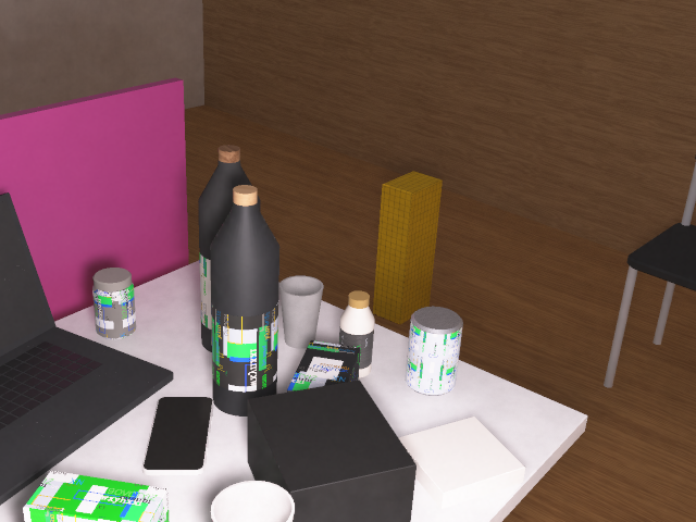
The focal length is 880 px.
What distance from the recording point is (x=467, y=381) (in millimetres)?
1297

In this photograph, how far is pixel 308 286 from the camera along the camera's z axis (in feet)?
4.476

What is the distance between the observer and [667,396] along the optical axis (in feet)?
9.137

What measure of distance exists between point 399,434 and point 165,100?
2.407 feet

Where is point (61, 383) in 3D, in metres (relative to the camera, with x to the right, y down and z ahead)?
(-0.392, 0.167, 1.221)

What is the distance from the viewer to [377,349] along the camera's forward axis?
1.364 meters

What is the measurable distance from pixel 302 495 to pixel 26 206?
0.720 meters

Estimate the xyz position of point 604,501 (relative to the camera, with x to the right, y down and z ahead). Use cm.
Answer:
(68.1, 64.1, 232.2)

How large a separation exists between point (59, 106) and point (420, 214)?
173.6cm

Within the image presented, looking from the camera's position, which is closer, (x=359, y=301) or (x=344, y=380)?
(x=344, y=380)

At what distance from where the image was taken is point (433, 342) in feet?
3.986

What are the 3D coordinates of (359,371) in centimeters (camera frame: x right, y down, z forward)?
(1.7, 16.1, 128.6)

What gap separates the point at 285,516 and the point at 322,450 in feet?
0.303

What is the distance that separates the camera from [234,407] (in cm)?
118.9

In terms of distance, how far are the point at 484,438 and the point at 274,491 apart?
1.076 feet

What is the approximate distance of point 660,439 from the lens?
257.7 cm

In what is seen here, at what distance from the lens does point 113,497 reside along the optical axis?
935mm

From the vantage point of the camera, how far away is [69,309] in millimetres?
1514

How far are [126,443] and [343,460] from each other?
32.0 cm
